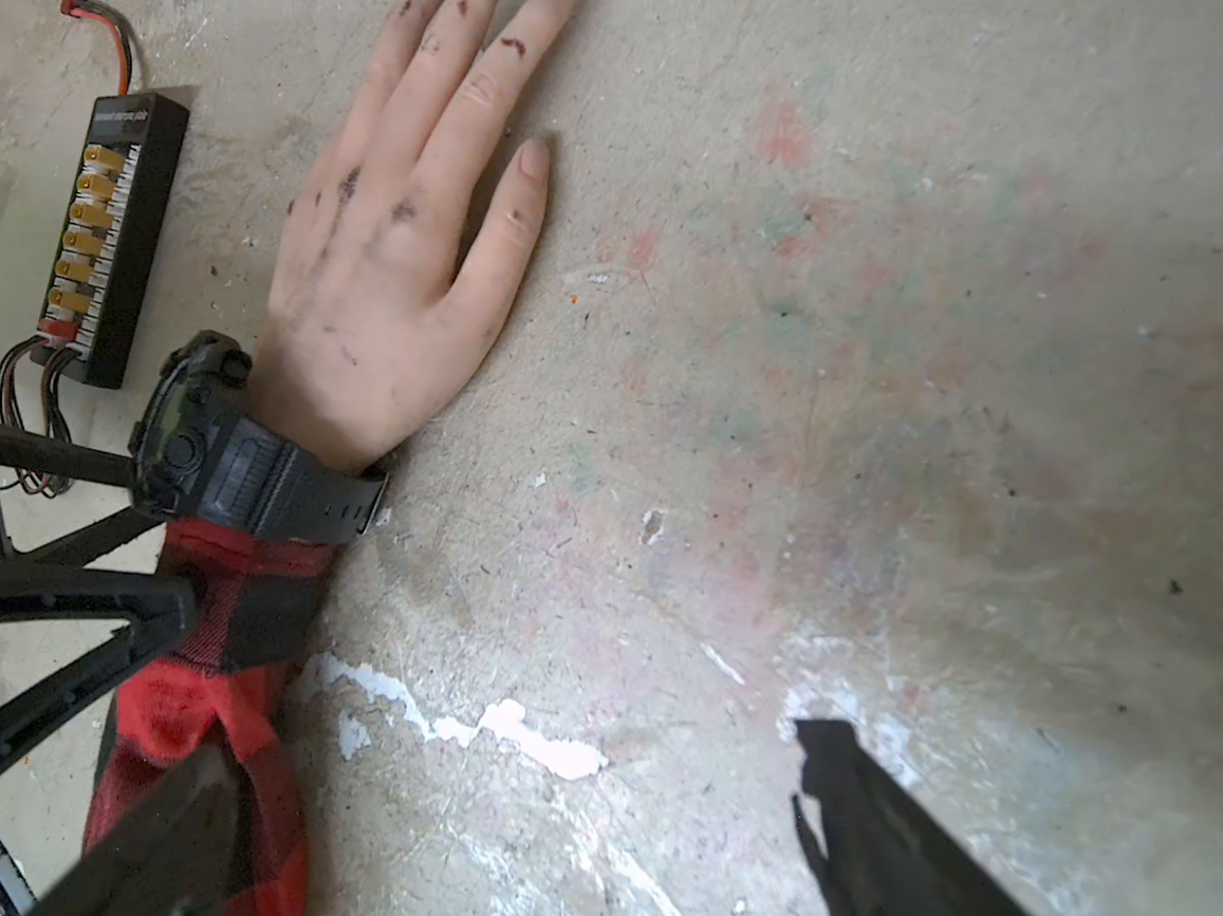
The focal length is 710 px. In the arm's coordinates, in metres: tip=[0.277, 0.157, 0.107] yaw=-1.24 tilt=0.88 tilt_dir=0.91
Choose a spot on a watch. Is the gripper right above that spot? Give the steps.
Watch: at (215, 469)
Where the gripper would land: (741, 687)
Error right in the image ≈ -0.124 m
Error up in the image ≈ 0.050 m
Image right, in the arm's axes = (cos(yaw), sin(yaw)) = (cos(-1.24), sin(-1.24)) = (0.325, -0.946)
Image up, in the arm's axes = (-sin(yaw), cos(yaw)) = (0.946, 0.325)
Move = error right × image right + error up × image up = -0.124 × (0.325, -0.946) + 0.050 × (0.946, 0.325) = (0.007, 0.134) m
Target = tip + move = (0.277, 0.157) + (0.007, 0.134) = (0.284, 0.291) m
Distance to move = √(0.007² + 0.134²) = 0.134 m
Lined up (within 0.02 m)? 0.134 ≥ 0.02, so no
